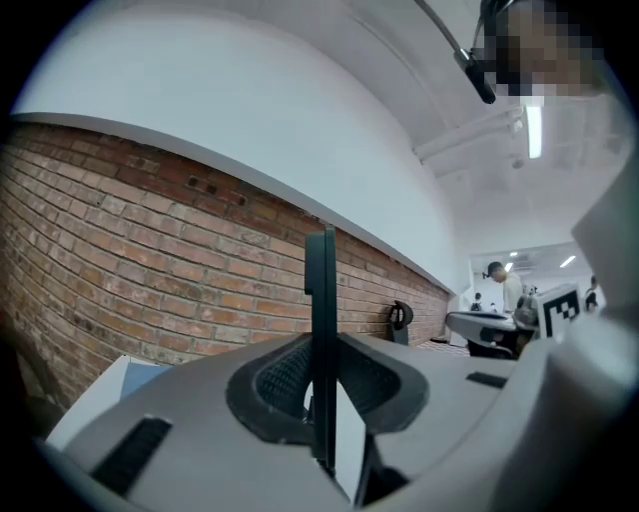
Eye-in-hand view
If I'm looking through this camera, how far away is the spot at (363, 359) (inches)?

2.8 in

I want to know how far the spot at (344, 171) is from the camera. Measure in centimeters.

62.7 cm

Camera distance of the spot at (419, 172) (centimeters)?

132.0 cm

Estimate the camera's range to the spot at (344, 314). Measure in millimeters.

717 mm

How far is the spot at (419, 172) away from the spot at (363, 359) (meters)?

1.888 m

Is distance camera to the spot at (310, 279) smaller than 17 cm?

Yes

